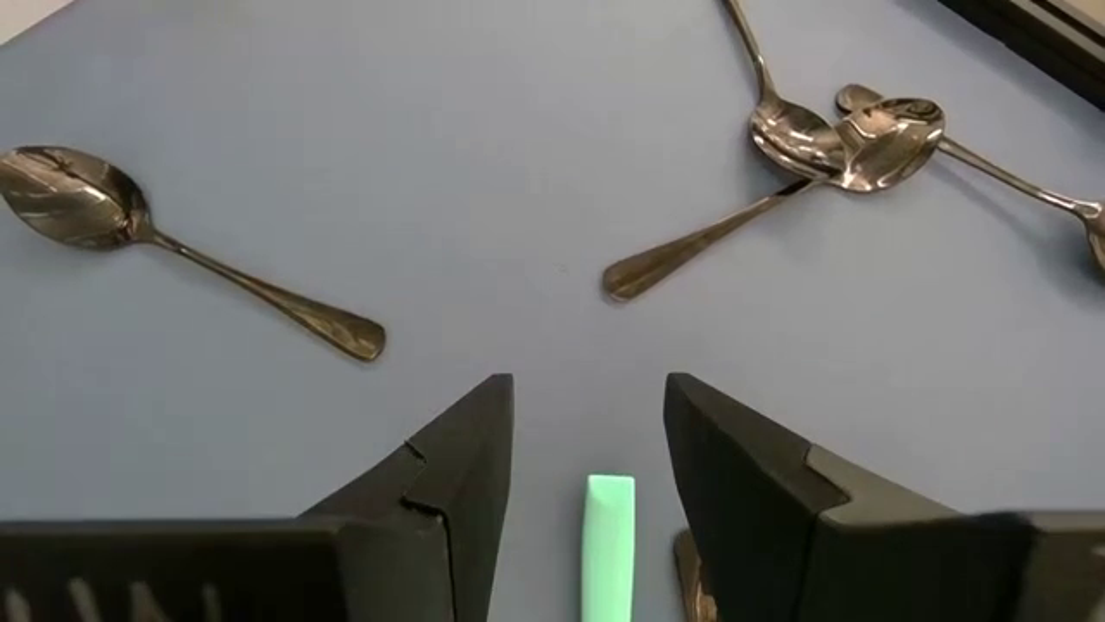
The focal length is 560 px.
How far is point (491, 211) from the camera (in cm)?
25.6
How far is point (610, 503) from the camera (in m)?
0.21
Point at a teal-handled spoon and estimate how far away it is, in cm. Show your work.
Location: (608, 529)
Endpoints: (580, 547), (634, 547)
Apparent size = 634 − 580 = 54 px
True size ≈ 2.0 cm
Depth = focal length × true size ÷ apparent size = 560 × 2.0 ÷ 54 = 20.7 cm
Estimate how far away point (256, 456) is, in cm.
22.4
